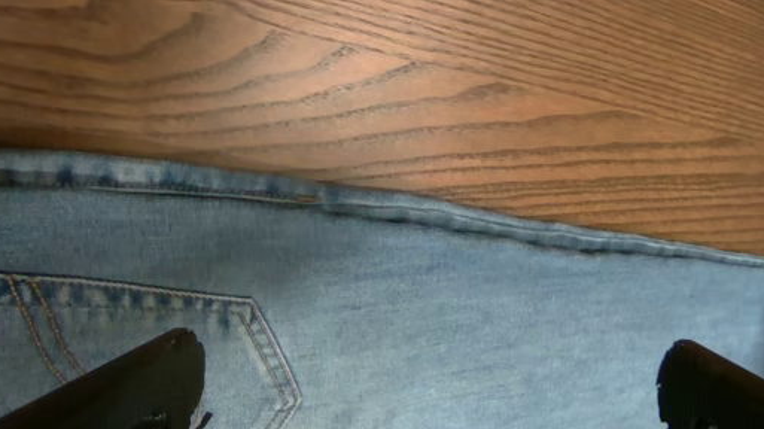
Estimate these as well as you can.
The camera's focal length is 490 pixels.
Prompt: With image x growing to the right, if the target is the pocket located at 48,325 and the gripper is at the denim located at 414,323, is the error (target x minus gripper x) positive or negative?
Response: negative

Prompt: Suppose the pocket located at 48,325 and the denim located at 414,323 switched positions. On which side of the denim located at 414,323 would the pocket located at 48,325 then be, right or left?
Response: right

